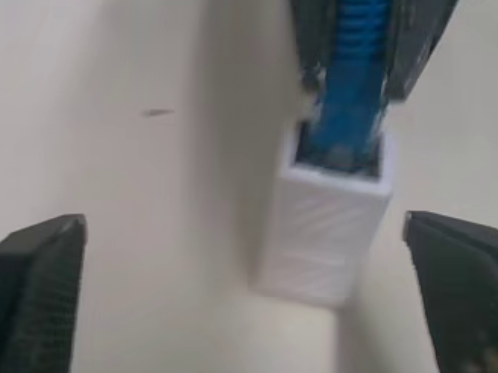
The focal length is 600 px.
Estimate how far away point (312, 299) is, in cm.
12.7
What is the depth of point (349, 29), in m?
0.096
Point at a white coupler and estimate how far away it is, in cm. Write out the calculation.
Pixel: (328, 220)
Edges: (269, 203), (378, 227)
Size in the image = sqrt((378 - 269)^2 + (227 - 203)^2) = 112 px
True size: about 2.0 cm
Depth = focal length * true size / size in the image = 600 * 2.0 / 112 = 10.7 cm
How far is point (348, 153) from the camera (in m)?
0.105
